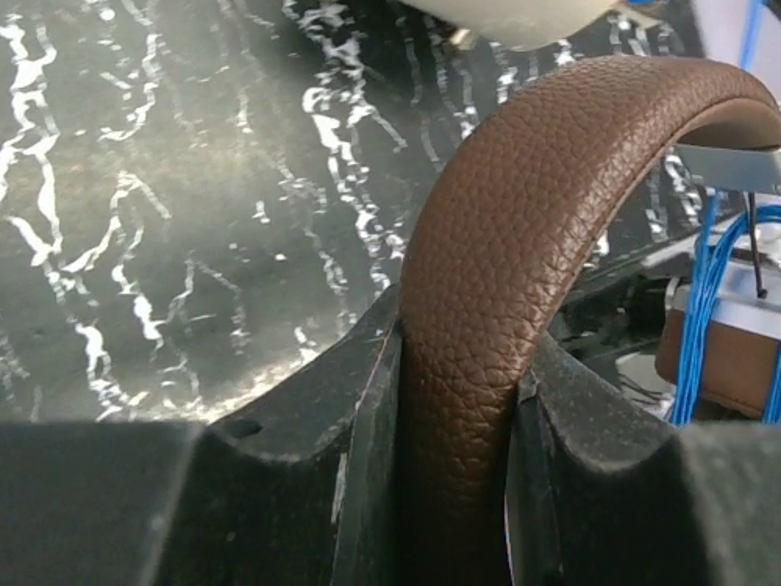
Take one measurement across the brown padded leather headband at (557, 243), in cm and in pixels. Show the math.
Real size ≈ 8.8 cm
Endpoints: (400, 498), (672, 58)
Size in pixels = √((672 - 400)² + (498 - 58)²) = 517 px
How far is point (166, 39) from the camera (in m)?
0.460
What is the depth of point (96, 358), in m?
0.411
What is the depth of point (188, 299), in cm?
44.7
